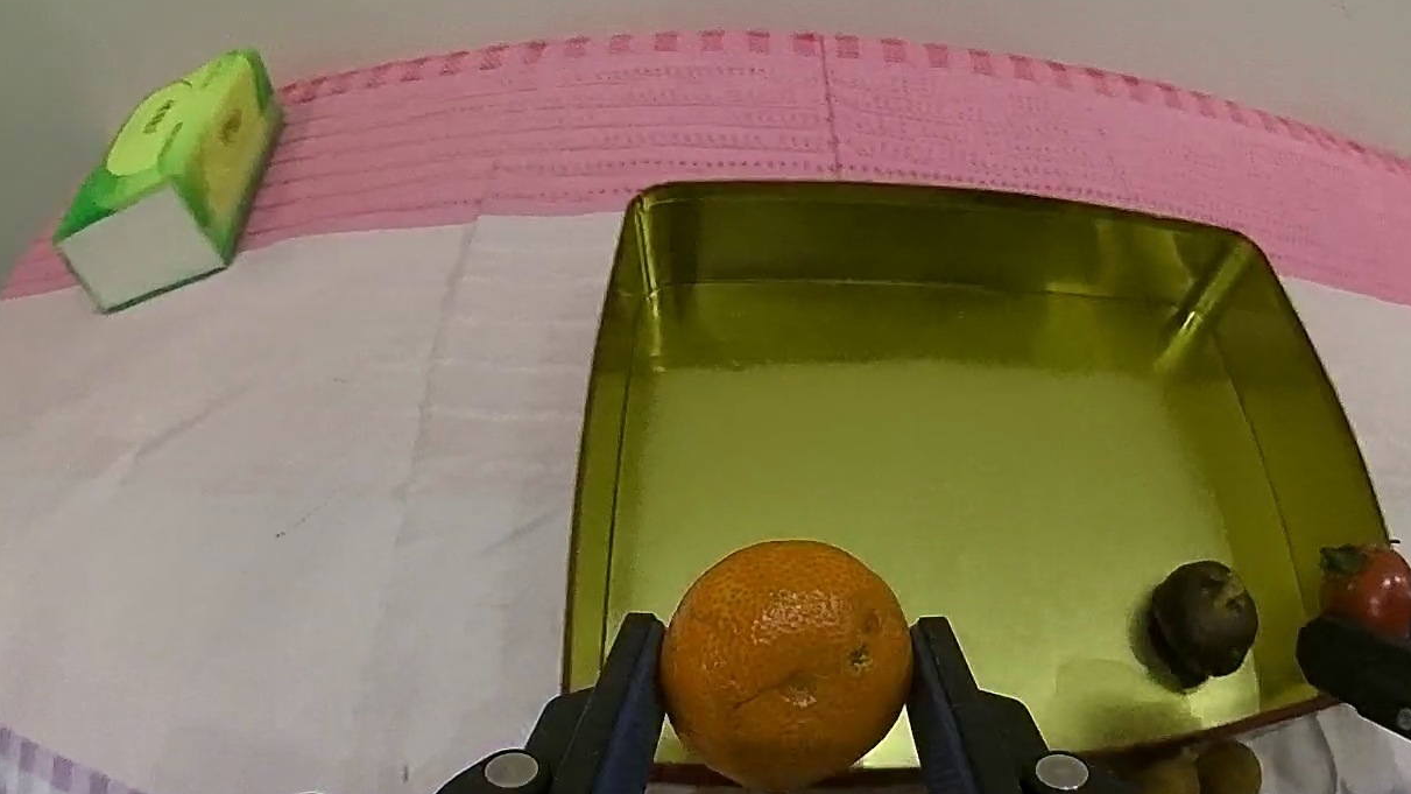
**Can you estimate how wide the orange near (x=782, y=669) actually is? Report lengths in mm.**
Roughly 40mm

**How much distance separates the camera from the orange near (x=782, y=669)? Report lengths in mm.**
Roughly 101mm

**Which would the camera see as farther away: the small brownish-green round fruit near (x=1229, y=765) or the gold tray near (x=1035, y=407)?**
The gold tray

